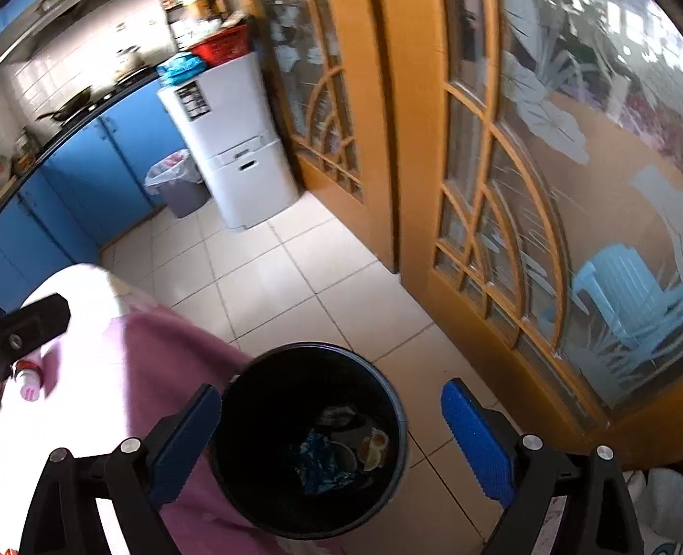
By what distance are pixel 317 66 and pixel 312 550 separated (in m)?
1.044

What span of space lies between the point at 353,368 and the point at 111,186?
5.496ft

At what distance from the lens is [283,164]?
1134mm

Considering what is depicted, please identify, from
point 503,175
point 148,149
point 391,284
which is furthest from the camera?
point 148,149

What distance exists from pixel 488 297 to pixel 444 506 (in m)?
0.497

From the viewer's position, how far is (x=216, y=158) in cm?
94.8

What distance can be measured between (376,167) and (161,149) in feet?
4.200

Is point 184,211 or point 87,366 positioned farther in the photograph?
point 184,211

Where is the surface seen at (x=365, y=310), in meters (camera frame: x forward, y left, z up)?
(0.875, -0.072, -0.099)

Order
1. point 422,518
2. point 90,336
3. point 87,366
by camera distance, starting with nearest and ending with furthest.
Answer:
point 87,366, point 90,336, point 422,518

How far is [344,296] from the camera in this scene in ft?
3.010

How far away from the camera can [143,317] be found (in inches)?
9.28

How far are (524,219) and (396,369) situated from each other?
514 mm

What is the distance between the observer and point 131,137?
1115 millimetres

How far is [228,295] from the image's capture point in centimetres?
99.7

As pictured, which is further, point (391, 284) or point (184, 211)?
point (184, 211)

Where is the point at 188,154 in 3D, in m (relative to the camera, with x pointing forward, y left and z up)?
(1.262, 0.771, 0.650)

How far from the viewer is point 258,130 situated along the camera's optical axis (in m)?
0.966

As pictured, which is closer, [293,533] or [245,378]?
[293,533]

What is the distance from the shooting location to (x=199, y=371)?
0.304 m

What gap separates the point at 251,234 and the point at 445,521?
1.204m

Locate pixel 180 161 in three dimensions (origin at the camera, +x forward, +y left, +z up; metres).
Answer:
(1.204, 0.775, 0.585)

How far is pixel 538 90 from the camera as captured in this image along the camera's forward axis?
0.789 feet
